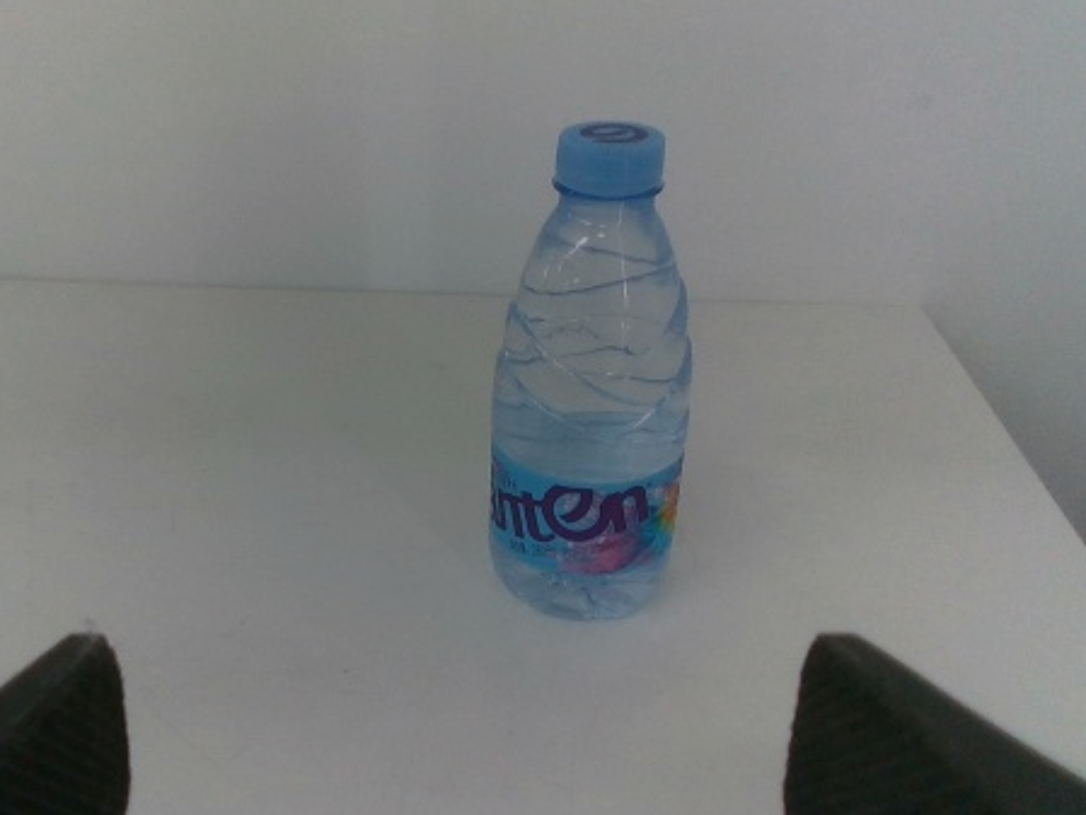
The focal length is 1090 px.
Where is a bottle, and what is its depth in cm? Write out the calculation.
Location: (591, 380)
Edge pixels: (580, 618), (606, 123)
Apparent size = sqrt((606 - 580)^2 + (618 - 123)^2) = 496 px
True size ≈ 16.5 cm
Depth = focal length * true size / apparent size = 1090 * 16.5 / 496 = 36.3 cm
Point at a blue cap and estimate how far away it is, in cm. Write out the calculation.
Location: (608, 148)
Edge pixels: (557, 159), (661, 159)
Apparent size = 661 - 557 = 104 px
True size ≈ 2.9 cm
Depth = focal length * true size / apparent size = 1090 * 2.9 / 104 = 30.4 cm
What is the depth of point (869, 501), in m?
0.448
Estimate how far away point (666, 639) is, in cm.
37.5
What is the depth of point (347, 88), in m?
0.579
